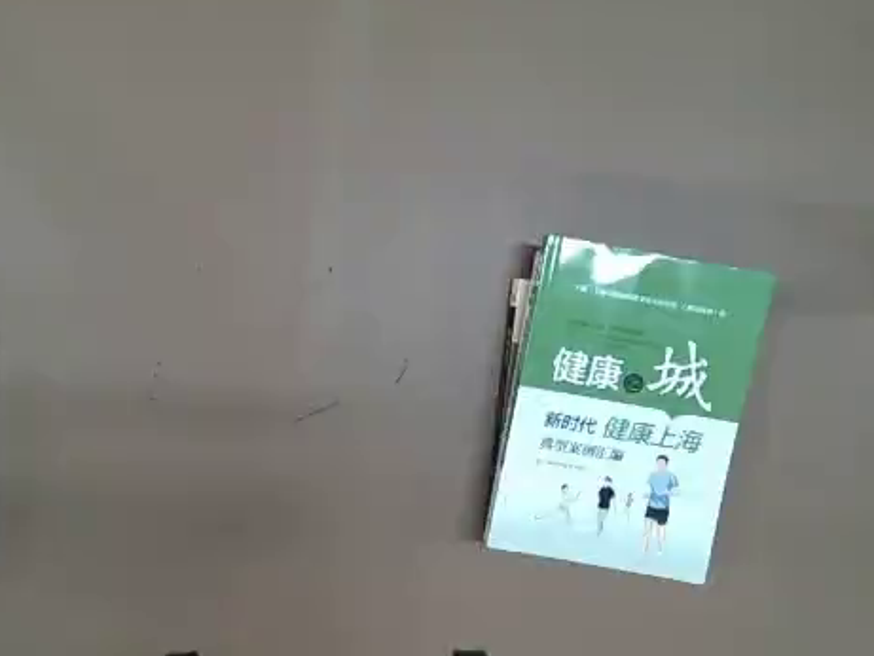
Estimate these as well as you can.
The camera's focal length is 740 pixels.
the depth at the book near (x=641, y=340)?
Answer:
547 millimeters
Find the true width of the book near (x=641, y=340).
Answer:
176 millimeters
